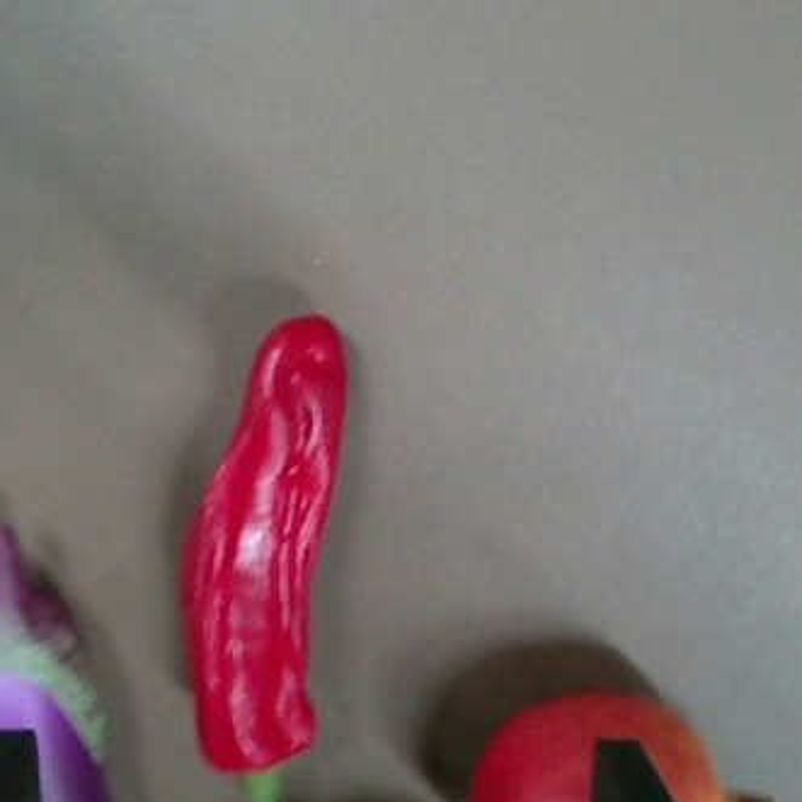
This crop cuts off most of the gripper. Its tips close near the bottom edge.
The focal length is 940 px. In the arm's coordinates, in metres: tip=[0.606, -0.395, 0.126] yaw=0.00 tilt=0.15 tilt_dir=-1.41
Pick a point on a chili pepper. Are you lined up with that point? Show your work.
Chili pepper: pixel (253, 541)
Going straight down, the gripper lands at: (332, 540)
Offset right in the picture ≈ -0.020 m
Offset up in the picture ≈ 0.012 m
Picture right, in the arm's axes = (cos(yaw), sin(yaw)) = (cos(0.00), sin(0.00)) = (1.000, 0.000)
Picture up, in the arm's axes = (-sin(yaw), cos(yaw)) = (0.000, 1.000)
Move = offset right × picture right + offset up × picture up = -0.020 × (1.000, 0.000) + 0.012 × (0.000, 1.000) = (-0.020, 0.012) m
New position = tip + move = (0.606, -0.395) + (-0.020, 0.012) = (0.586, -0.383) m
Distance to move = √((-0.020)² + 0.012²) = 0.023 m
Lined up (within 0.02 m)? 0.023 ≥ 0.02, so no
